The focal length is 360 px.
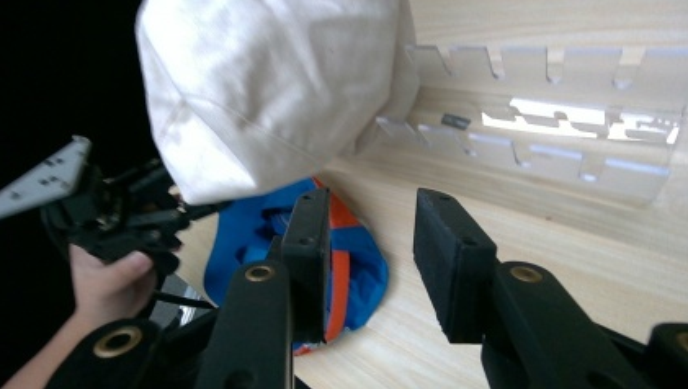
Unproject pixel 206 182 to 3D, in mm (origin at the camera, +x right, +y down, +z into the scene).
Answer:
(-81, -7, 209)

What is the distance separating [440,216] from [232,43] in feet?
0.45

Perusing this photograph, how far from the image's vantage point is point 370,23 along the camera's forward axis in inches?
8.06

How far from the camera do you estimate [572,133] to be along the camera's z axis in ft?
0.85

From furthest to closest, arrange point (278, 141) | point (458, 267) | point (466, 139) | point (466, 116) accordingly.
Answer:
point (466, 116), point (466, 139), point (278, 141), point (458, 267)

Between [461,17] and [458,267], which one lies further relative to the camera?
[461,17]

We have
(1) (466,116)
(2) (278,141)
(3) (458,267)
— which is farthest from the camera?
(1) (466,116)

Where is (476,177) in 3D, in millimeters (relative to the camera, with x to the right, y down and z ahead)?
(110, -14, 294)

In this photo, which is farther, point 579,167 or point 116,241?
point 116,241

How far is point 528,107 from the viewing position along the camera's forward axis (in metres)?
0.28

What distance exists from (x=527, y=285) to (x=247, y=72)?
15.5 centimetres

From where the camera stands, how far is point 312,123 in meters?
0.20

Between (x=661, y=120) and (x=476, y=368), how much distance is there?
8.31 inches

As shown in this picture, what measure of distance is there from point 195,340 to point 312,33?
0.537ft

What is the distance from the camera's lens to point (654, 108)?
0.23m

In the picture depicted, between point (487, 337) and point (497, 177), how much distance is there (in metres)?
0.23

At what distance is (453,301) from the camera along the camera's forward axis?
0.251 ft

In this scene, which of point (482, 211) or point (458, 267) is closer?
point (458, 267)

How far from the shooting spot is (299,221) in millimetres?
85

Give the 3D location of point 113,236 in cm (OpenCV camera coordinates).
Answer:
(-19.1, 3.5, 29.3)

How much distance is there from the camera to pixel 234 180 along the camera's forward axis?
199mm

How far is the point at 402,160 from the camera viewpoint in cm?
33.6

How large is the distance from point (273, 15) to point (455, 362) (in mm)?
266
